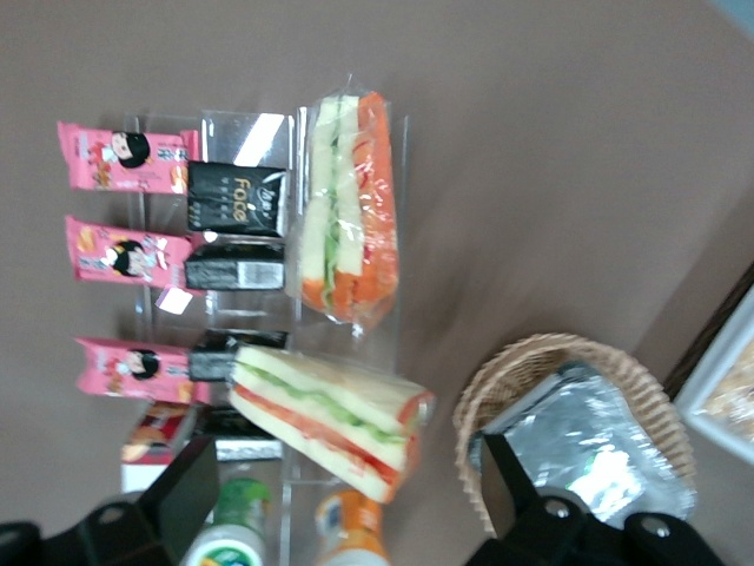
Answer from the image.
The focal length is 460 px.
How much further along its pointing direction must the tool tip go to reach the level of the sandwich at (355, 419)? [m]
0.110
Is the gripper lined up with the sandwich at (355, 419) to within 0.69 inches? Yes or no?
no
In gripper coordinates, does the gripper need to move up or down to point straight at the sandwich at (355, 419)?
down
